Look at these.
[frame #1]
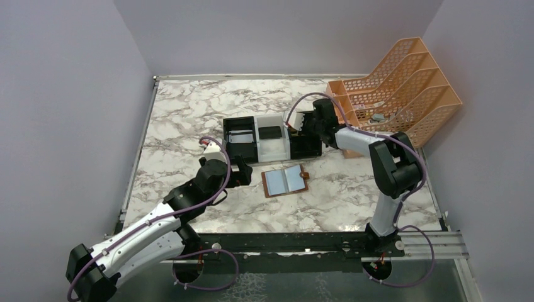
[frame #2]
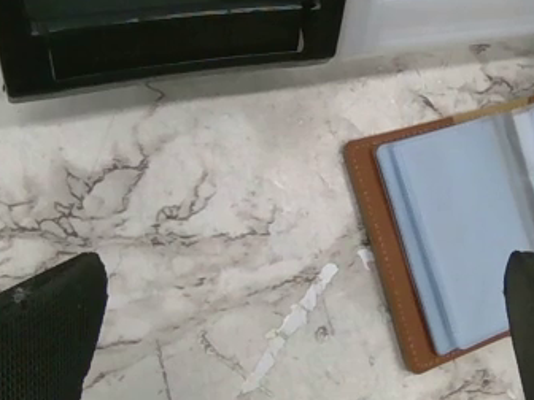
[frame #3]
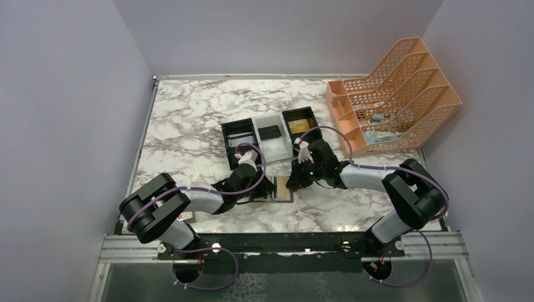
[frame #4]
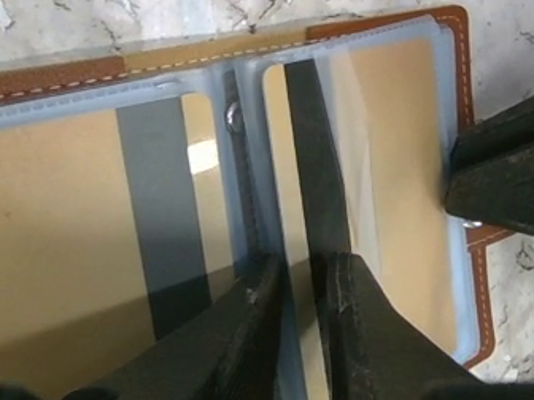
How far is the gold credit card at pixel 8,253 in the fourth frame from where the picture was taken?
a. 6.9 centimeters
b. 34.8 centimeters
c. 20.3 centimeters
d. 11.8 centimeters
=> d.
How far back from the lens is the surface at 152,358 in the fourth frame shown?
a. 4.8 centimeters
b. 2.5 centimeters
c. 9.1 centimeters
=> c.
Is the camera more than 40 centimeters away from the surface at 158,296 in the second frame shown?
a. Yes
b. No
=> b.
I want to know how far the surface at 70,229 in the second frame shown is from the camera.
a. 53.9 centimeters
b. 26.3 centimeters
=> b.
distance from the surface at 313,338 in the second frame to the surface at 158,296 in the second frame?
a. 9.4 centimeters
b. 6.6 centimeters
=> b.
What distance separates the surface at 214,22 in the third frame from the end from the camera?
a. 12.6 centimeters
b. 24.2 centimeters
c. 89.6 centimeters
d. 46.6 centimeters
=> b.
